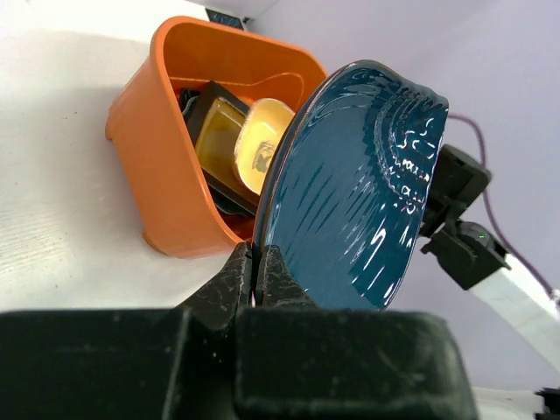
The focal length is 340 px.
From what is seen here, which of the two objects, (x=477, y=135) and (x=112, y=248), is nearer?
(x=112, y=248)

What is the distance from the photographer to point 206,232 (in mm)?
359

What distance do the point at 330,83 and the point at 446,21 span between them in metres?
0.609

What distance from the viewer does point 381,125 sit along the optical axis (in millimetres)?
198

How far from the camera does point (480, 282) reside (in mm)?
411

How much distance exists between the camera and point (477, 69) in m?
0.609

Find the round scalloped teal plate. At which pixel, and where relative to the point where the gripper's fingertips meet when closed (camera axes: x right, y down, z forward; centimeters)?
(350, 184), offset (4.8, -3.3, 4.1)

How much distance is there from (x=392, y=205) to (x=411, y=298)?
0.656 metres

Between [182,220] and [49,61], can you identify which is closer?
[182,220]

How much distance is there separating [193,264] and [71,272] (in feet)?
0.548

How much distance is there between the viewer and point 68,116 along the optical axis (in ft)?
1.377

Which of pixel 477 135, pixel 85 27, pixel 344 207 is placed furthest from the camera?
pixel 477 135

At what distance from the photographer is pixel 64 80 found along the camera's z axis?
0.426 metres

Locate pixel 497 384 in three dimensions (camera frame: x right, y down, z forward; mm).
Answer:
(471, 360, 713)

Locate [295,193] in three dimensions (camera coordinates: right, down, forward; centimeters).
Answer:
(1.0, -0.9, 16.3)

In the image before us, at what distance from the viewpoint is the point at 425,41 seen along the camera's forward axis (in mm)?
640

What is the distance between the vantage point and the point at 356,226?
200mm

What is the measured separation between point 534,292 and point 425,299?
0.388 m
